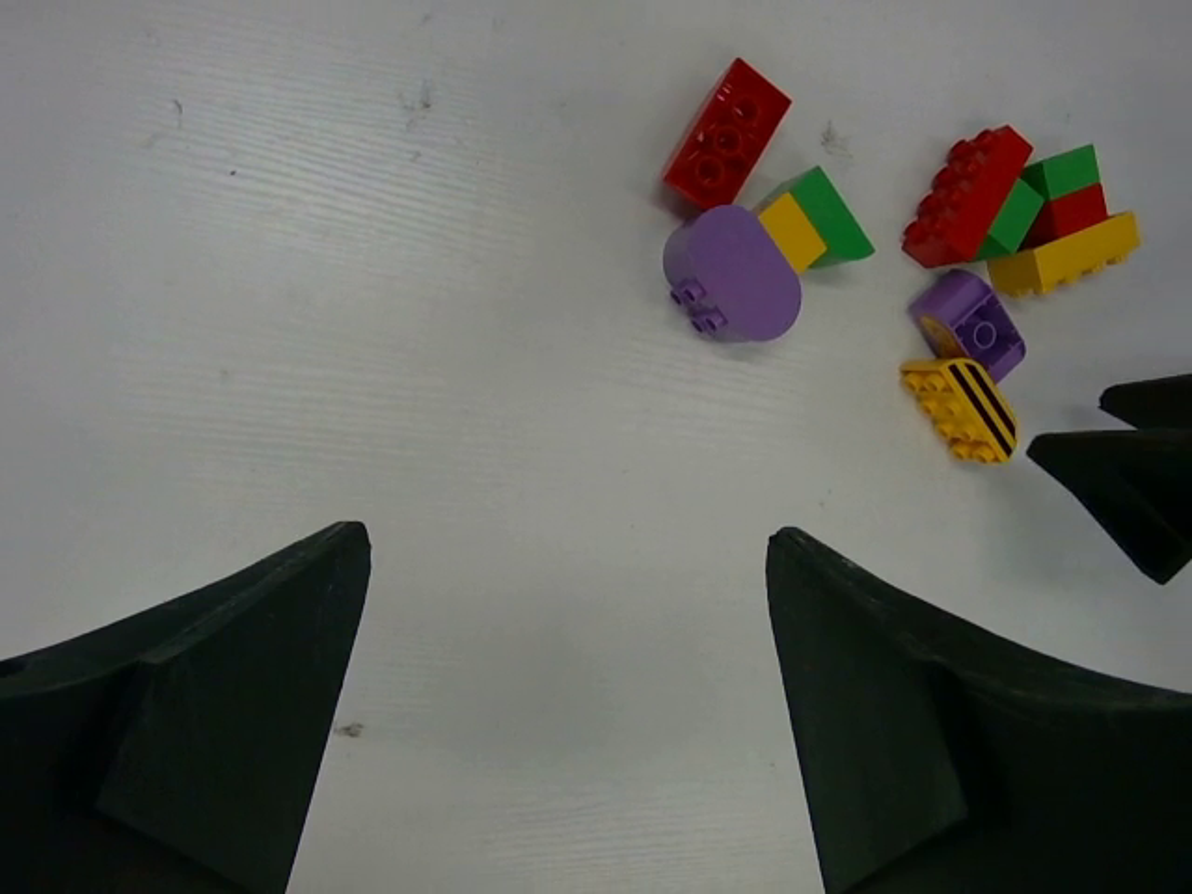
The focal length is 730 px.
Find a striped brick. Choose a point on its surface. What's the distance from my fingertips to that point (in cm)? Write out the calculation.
Where the fingertips would meet: pixel (561, 541), depth ≈ 14.9 cm
Striped brick: pixel (960, 406), depth ≈ 35.0 cm
Forward = object depth − fingertip depth = 35.0 − 14.9 = 20.1 cm
Right of the fingertips ≈ 18.5 cm
Down from the fingertips ≈ -4.2 cm
Straight-line distance = √(forward² + right² + down²) = √(20.1² + 18.5² + (-4.2)²) = 27.6 cm
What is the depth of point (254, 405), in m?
0.298
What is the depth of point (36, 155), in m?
0.271
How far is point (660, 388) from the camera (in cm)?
34.0
